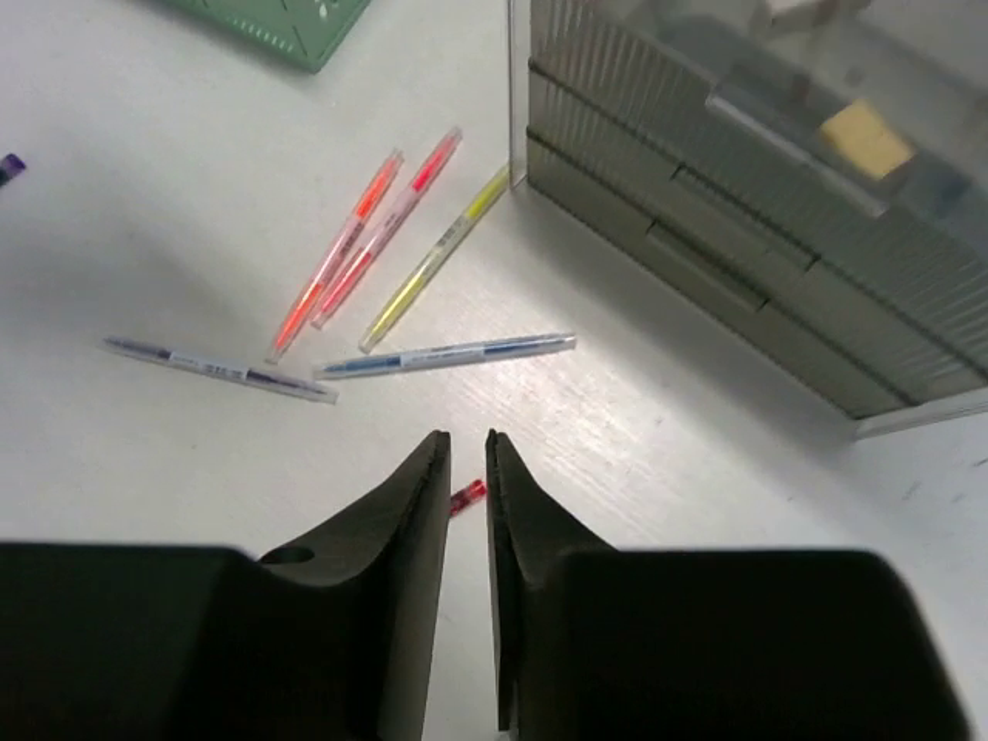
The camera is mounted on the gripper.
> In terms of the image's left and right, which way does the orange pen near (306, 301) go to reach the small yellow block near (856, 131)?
right
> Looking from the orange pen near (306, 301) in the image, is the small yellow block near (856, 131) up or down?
up
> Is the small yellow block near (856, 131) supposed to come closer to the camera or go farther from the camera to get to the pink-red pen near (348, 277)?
farther
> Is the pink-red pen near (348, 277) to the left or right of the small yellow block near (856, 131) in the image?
left
